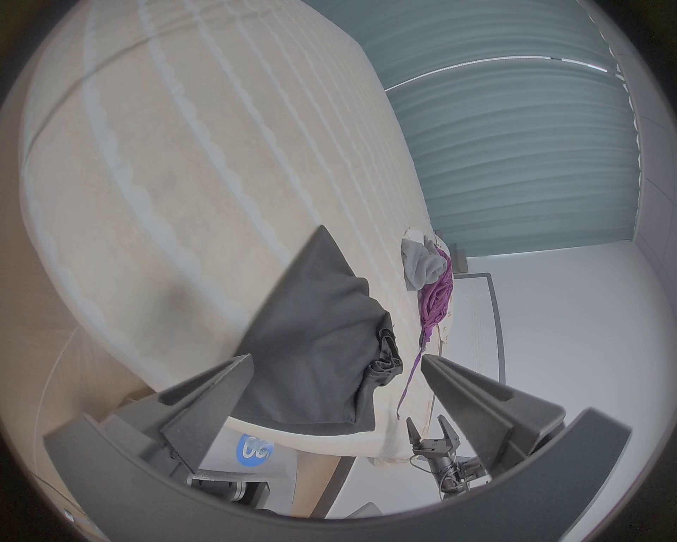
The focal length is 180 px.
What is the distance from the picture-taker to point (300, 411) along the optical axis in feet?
0.541

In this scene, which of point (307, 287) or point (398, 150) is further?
point (398, 150)

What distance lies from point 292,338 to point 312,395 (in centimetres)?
7.6

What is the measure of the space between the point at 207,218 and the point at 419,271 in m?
0.532

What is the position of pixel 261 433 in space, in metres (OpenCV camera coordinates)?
(-0.078, 0.164, 0.138)

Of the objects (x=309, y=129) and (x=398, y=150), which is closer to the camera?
(x=309, y=129)

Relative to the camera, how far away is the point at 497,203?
3.954ft

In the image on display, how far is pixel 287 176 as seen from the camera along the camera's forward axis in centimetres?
19.3

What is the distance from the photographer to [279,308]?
16.0 cm

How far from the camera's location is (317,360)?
191mm

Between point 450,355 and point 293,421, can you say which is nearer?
point 293,421

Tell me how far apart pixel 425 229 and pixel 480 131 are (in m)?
0.982

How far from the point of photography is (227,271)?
0.441ft

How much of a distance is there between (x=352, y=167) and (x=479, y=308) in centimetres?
147.0

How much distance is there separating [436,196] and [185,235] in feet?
5.911

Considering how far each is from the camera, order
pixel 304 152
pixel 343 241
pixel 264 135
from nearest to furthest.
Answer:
1. pixel 264 135
2. pixel 304 152
3. pixel 343 241

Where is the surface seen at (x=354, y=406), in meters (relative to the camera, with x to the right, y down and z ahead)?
(0.025, 0.210, 0.244)

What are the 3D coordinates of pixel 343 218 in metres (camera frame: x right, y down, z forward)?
(0.009, -0.082, 0.282)

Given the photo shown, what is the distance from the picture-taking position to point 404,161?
80.8cm

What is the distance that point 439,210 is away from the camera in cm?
153.9

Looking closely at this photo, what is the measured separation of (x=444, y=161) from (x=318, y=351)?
168.2 centimetres

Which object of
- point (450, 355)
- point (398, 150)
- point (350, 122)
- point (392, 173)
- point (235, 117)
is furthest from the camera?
point (450, 355)

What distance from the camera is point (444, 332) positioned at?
1.104 m
